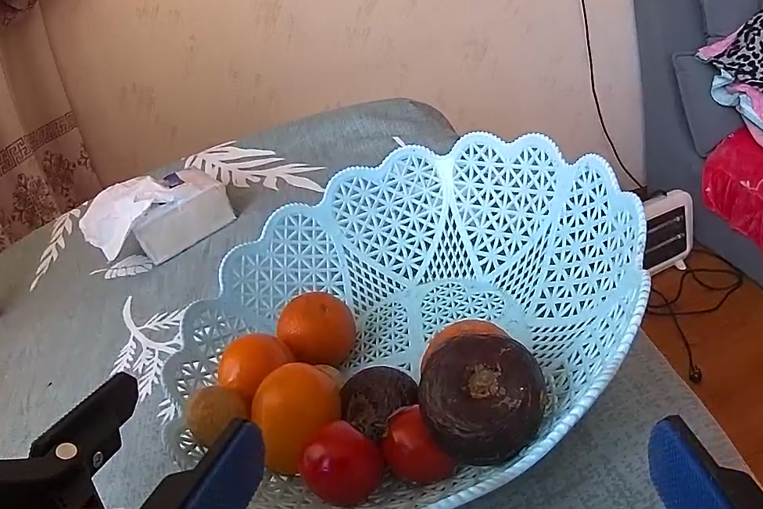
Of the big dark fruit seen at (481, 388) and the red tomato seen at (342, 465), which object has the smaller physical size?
red tomato
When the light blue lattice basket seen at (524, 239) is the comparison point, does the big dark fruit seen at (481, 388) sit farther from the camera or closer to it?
closer
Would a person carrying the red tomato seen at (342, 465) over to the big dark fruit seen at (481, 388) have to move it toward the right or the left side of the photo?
right
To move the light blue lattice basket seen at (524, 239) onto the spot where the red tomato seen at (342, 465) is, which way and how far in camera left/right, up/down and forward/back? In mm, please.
left 72, down 81 and back 94
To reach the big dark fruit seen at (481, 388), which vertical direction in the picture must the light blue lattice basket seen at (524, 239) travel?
down
